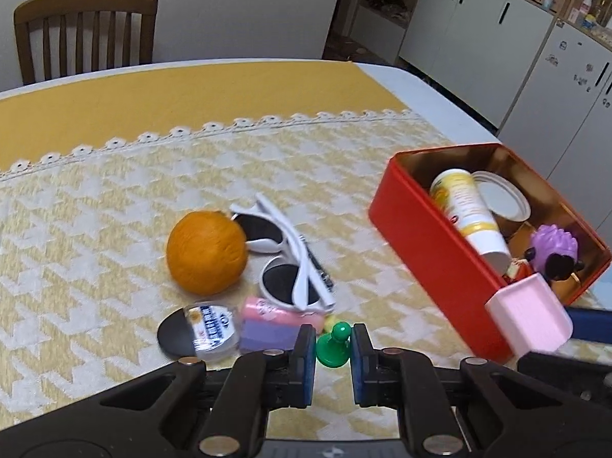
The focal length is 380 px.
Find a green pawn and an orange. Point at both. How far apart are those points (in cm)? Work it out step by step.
Green pawn: pixel (331, 345), depth ≈ 14.0 cm
Orange: pixel (207, 251), depth ≈ 21.5 cm
Offset in the image plane ≈ 8.0 cm
Depth offset = 21.5 − 14.0 = 7.5 cm
Distance = √(offset in the image plane² + depth offset²) = √(8.0² + 7.5²) = 11.0 cm
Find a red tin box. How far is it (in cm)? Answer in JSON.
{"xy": [447, 267], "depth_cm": 27.0}
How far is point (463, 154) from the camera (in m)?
0.361
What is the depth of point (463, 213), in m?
0.299
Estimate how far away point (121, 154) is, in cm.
31.6
